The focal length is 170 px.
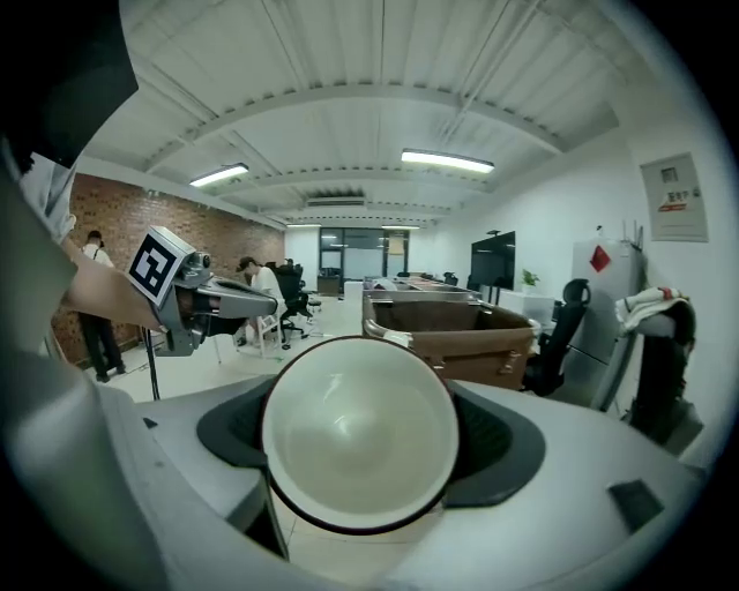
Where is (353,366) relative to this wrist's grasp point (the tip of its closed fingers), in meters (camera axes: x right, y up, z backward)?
(0.001, 0.010, 0.010)

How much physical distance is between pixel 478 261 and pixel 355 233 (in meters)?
3.88

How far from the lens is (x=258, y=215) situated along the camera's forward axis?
4506mm

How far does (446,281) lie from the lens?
3908 mm

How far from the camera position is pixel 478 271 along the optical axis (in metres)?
2.56

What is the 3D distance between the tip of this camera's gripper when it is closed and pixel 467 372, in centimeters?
29.3

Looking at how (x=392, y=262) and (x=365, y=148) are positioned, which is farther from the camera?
(x=392, y=262)

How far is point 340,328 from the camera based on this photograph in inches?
127.12

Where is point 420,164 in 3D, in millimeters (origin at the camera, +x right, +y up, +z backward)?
(937, 2109, -2420)

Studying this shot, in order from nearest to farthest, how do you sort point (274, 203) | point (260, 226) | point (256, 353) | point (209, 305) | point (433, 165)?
1. point (209, 305)
2. point (256, 353)
3. point (433, 165)
4. point (274, 203)
5. point (260, 226)

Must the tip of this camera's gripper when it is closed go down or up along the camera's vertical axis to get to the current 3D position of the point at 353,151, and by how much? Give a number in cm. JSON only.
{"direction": "up", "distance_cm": 217.4}

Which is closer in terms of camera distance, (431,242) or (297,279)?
(297,279)

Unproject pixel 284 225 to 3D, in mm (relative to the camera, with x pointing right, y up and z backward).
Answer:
(-2788, 2366, -5638)

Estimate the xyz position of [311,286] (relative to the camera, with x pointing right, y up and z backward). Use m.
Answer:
(-1.852, 0.207, -6.004)

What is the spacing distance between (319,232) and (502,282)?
5260mm

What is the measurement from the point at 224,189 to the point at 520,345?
4792 millimetres

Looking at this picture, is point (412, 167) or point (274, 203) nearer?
point (412, 167)

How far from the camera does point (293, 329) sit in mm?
2721

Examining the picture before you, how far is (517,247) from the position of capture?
207.6 cm

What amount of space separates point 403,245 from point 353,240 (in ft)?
5.26

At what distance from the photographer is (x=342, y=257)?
18.435 ft

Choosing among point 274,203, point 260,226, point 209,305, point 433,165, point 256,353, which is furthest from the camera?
point 260,226

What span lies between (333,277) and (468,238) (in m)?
4.20

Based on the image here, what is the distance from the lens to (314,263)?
5834 mm

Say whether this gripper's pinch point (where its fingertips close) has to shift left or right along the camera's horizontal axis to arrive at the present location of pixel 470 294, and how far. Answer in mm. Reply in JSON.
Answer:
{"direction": "right", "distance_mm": 394}

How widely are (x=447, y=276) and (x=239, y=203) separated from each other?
5.50 meters

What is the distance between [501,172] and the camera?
6.899ft
